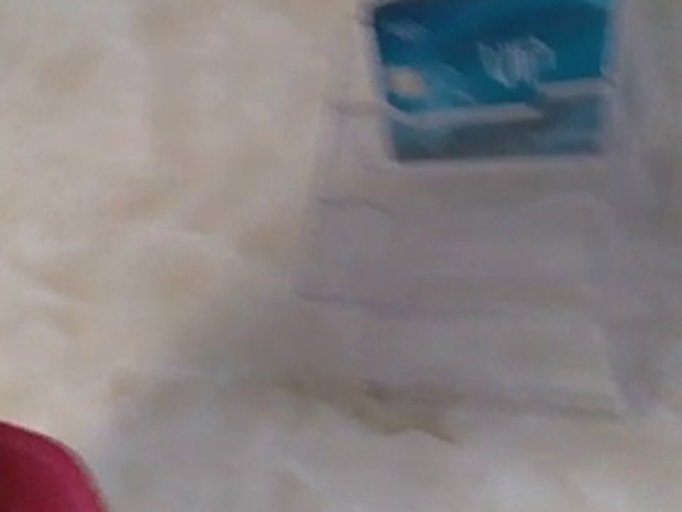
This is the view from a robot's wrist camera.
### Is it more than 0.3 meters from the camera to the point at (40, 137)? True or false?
true

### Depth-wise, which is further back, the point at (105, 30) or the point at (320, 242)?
the point at (105, 30)

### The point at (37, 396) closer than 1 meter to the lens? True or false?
true

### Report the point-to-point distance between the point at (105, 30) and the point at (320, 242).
0.242 meters

